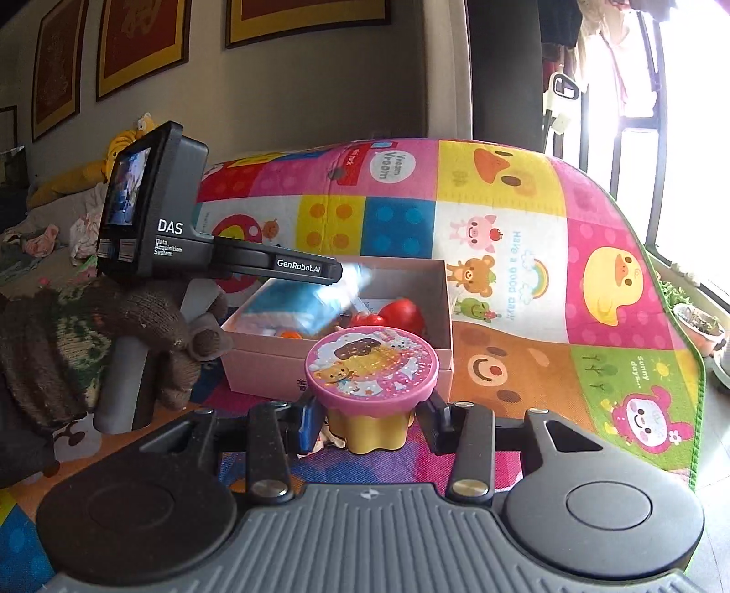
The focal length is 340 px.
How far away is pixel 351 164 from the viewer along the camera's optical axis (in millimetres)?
506

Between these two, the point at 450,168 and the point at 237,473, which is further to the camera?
the point at 450,168

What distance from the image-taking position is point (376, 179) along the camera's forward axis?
483 mm

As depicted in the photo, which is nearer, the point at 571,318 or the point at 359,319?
the point at 359,319

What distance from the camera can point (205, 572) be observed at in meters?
0.033

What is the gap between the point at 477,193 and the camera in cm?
45.7

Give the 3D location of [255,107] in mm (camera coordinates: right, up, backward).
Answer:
(-469, 829, -1179)

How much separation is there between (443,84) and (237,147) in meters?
0.997

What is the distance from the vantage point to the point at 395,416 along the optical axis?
0.106 metres

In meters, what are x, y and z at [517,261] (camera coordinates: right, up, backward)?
(0.205, 0.064, -0.438)

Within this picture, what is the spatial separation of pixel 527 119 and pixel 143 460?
1120 millimetres

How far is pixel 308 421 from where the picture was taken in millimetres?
100

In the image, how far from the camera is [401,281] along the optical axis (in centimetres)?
42.5

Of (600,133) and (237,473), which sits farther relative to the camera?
(600,133)

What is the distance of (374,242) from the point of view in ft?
1.550

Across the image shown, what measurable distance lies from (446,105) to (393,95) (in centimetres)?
63.3

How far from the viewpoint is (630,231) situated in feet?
1.356

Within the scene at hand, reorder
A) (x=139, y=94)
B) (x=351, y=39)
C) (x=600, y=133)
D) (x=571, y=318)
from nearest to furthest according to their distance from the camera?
1. (x=571, y=318)
2. (x=351, y=39)
3. (x=139, y=94)
4. (x=600, y=133)

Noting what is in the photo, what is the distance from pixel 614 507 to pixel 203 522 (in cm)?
7.2

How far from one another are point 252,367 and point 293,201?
0.305 metres

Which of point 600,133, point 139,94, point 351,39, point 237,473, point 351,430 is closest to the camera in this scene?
point 351,430

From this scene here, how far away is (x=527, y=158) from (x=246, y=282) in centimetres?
50.1

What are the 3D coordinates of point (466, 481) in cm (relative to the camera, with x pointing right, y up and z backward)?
(1.9, -3.4, -5.9)
